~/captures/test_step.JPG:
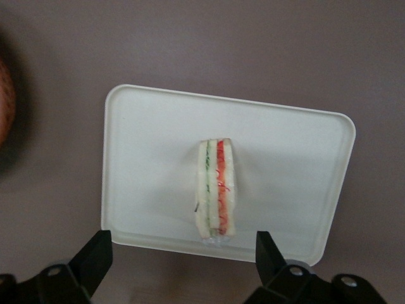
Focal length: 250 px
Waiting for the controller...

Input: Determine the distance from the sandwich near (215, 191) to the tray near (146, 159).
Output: around 13.4 cm
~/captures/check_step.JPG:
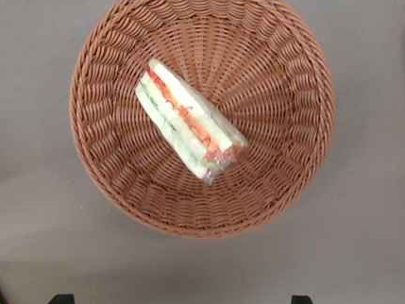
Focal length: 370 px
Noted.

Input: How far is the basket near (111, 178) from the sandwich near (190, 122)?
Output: around 13.9 cm
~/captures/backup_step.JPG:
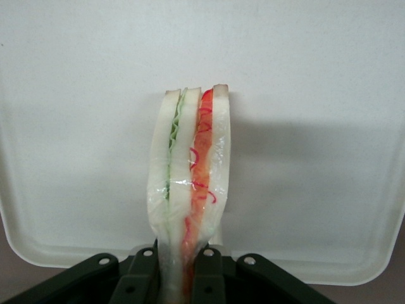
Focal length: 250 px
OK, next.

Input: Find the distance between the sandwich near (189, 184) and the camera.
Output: around 13.2 cm
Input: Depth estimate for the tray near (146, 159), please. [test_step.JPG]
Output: around 39.5 cm
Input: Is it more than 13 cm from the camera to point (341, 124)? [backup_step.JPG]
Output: yes
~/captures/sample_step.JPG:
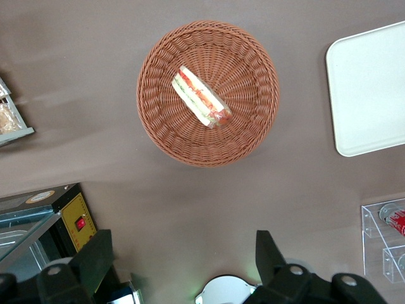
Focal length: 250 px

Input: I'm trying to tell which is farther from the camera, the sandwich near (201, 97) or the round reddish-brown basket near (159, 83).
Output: the round reddish-brown basket
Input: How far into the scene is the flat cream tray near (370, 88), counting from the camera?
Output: around 54.3 cm
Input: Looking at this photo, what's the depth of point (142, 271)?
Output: around 70.5 cm
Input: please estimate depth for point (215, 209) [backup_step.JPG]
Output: around 13.2 cm
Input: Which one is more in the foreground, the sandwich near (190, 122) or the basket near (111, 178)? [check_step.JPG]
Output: the sandwich
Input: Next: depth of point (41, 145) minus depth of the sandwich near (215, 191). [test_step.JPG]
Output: around 6.7 cm
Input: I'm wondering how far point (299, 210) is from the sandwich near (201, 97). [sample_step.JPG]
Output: around 39.9 cm
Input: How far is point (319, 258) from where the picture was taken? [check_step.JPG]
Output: around 51.6 cm
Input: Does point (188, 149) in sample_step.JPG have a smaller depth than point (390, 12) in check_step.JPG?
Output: no
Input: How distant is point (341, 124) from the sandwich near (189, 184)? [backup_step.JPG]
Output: around 15.3 cm
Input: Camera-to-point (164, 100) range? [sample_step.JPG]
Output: around 54.7 cm
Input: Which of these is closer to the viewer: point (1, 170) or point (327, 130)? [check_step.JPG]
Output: point (327, 130)
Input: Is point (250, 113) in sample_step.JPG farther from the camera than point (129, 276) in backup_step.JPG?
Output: yes
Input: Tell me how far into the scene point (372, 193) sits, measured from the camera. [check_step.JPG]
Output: around 48.7 cm
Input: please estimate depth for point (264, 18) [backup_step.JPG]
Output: around 18.8 cm
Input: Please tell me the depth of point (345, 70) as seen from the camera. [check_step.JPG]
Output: around 44.6 cm
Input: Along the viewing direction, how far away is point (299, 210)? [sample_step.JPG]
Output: around 63.8 cm
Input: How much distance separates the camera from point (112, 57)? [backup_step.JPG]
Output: around 20.1 cm
